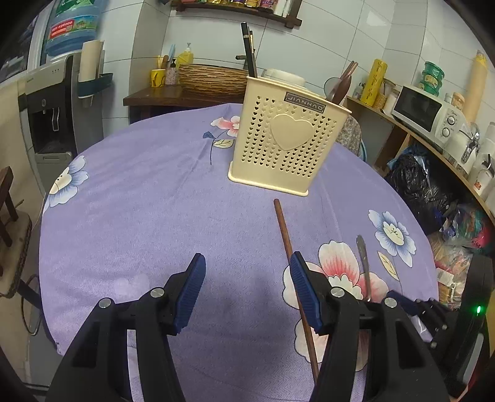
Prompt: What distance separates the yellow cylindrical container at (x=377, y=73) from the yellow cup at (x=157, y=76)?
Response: Straight line: 129.9 centimeters.

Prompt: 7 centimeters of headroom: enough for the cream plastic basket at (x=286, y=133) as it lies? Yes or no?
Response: No.

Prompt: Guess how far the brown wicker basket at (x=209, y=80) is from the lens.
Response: 63.3 centimeters.

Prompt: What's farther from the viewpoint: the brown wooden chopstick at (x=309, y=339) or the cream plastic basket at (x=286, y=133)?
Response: My answer is the cream plastic basket.

